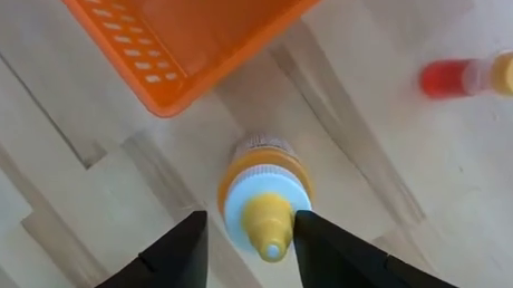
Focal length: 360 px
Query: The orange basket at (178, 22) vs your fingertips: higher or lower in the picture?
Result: higher
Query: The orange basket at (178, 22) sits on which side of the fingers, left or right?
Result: left
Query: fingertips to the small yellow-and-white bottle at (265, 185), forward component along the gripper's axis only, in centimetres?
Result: 0.8 cm
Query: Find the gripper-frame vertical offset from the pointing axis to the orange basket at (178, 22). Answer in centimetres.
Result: 6.1 cm up
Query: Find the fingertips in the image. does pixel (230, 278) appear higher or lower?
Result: lower
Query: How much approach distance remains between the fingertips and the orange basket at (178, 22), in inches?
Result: 4.4 in
